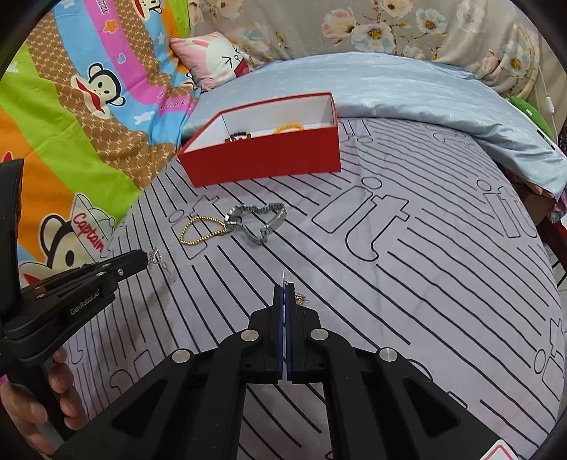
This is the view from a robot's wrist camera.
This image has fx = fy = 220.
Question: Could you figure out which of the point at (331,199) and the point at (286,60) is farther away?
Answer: point at (286,60)

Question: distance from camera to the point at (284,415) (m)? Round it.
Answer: 0.12

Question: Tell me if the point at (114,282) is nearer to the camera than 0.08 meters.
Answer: no

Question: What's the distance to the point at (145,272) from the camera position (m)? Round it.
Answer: 0.23

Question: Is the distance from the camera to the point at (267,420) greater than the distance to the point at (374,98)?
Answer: no

